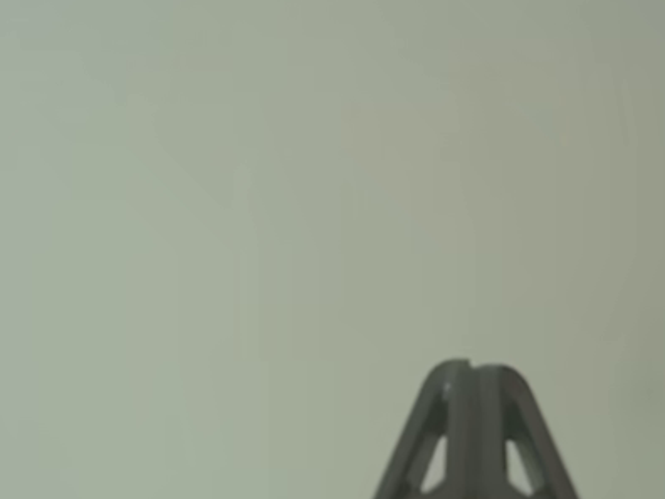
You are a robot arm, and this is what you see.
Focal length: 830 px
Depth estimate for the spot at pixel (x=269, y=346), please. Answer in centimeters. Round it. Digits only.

71

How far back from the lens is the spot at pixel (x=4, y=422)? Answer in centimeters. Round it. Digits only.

74

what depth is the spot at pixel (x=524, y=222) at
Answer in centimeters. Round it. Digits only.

65

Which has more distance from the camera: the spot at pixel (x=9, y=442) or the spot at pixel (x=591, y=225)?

spot at pixel (x=9, y=442)

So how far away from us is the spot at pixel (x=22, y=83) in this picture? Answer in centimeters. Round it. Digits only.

62

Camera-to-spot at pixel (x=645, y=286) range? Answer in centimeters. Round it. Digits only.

67

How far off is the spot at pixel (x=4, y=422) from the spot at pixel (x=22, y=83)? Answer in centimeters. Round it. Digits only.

30

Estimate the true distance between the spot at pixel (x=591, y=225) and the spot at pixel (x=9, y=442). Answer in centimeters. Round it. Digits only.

54

